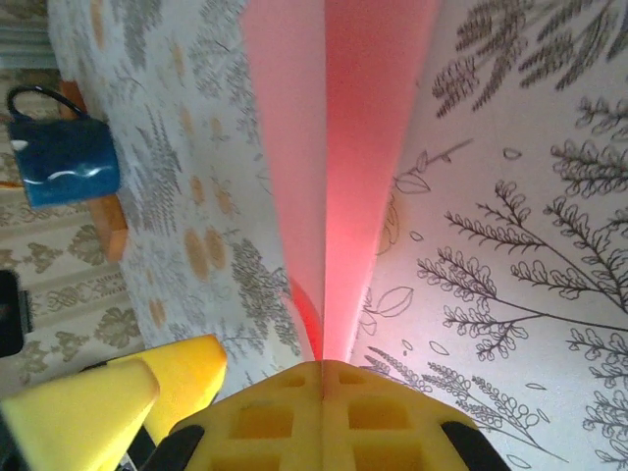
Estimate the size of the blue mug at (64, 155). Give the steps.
Real size ≈ 11.9 cm
Endpoints: (48, 89), (77, 202)
Size in pixels = √((77 − 48)² + (202 − 89)²) = 117 px
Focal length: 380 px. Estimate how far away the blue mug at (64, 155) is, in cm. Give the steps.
Depth = focal length × real size ÷ size in pixels = 380 × 11.9 ÷ 117 = 38.6 cm
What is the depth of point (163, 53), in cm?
23.8
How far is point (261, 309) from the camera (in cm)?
21.9
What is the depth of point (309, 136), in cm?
13.9
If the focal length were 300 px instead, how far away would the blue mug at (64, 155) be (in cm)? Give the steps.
Depth = focal length × real size ÷ size in pixels = 300 × 11.9 ÷ 117 = 30.5 cm
